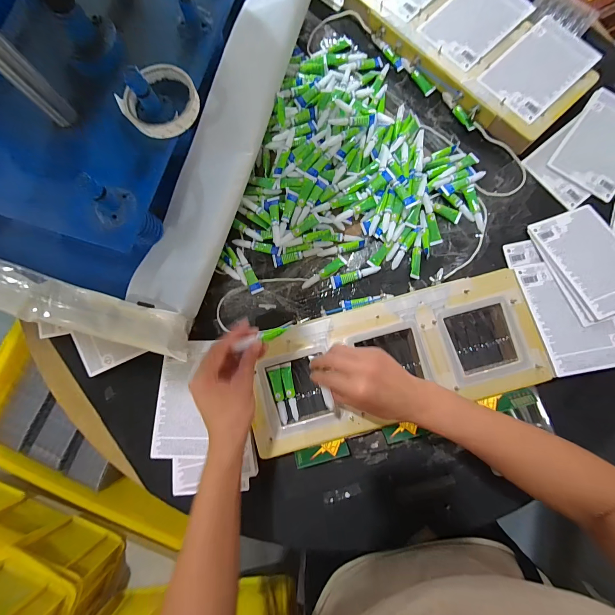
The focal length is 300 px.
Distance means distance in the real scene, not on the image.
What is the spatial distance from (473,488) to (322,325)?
1.051 feet

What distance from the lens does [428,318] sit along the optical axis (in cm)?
43.8

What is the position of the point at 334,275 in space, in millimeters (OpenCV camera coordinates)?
(44, -51, 483)

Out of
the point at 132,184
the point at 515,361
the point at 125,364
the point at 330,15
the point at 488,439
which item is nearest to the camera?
the point at 488,439

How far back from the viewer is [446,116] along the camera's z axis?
0.527m

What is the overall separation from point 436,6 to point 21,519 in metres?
1.192

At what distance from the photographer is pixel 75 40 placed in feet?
1.282

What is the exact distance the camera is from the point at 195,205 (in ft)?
1.407

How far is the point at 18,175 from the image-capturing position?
15.00 inches

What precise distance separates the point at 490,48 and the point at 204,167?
50.8cm

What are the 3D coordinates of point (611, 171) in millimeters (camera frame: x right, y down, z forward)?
(497, -223, 492)

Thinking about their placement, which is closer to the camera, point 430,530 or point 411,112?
point 430,530

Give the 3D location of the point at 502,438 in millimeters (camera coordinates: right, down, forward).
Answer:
(206, 138, 318)

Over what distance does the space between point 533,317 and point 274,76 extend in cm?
53.4

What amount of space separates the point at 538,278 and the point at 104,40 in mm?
682

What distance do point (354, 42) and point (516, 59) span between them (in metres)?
0.279

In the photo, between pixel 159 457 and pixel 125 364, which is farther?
pixel 125 364

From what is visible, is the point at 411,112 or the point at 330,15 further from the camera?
the point at 330,15

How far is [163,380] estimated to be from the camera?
461 mm

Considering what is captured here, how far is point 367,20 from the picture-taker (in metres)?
0.537

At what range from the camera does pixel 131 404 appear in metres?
0.478

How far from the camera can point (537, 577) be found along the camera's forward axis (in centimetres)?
38.9

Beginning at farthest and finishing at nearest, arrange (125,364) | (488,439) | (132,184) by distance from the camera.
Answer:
(125,364) > (132,184) > (488,439)
